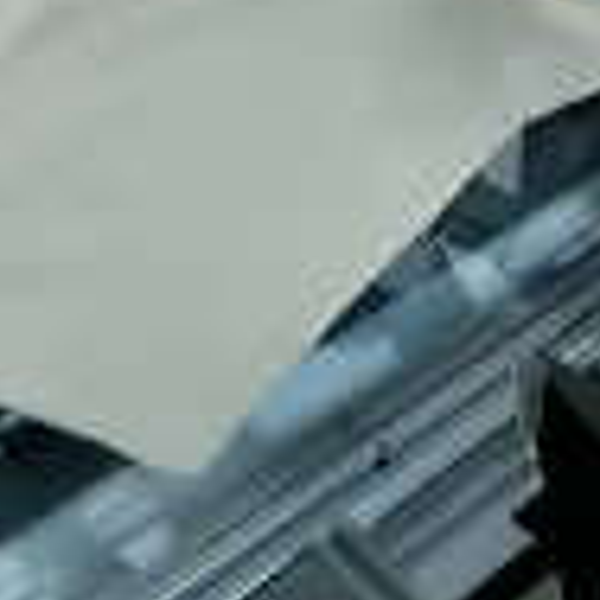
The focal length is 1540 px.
What depth would a depth sensor at the camera report for the surface at (450, 418) in mm?
559
Relative to the camera, is the surface at (494, 98) farther off than the surface at (252, 143)? Answer yes or no.
yes
Distance between the surface at (450, 418) and the surface at (54, 596) please
I need it in mm.
180
how far away is the surface at (494, 98) from the surface at (207, 354)
I need it in mm.
102
Give me the depth of the surface at (54, 596). I need it in mm.
434
Tell me the distance between the camera and the surface at (207, 354). I need it in mm.
380
does the surface at (501, 264) exceed 700 millimeters in distance from the camera
Answer yes or no.
no
I'd like the distance from the camera to the surface at (577, 169). I need it in mm.
509
